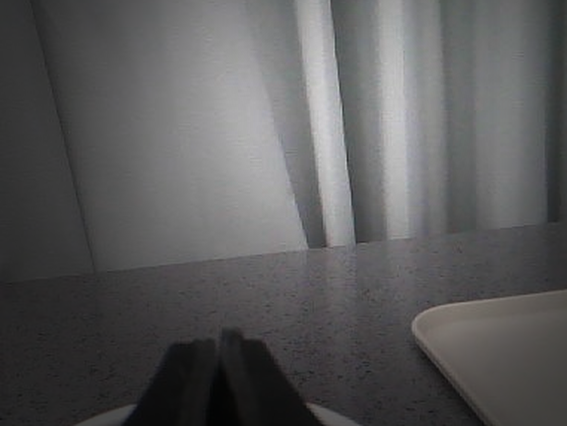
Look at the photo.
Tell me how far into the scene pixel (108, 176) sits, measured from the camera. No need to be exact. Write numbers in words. Six hundred twenty-eight millimetres
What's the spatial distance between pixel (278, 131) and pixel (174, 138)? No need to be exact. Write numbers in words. Ninety-three millimetres
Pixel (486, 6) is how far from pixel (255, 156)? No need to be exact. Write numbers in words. Two hundred thirty-four millimetres
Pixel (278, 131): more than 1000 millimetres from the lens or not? No
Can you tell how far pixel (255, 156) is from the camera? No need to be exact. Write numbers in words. Six hundred thirty-two millimetres
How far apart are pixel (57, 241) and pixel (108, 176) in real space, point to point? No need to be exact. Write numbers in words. Seventy-three millimetres
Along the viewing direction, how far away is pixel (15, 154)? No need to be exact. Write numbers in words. Five hundred ninety-four millimetres
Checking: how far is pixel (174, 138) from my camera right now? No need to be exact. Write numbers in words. Six hundred twenty-one millimetres
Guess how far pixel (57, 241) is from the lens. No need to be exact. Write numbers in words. Six hundred twenty-three millimetres
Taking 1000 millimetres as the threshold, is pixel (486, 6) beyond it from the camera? No
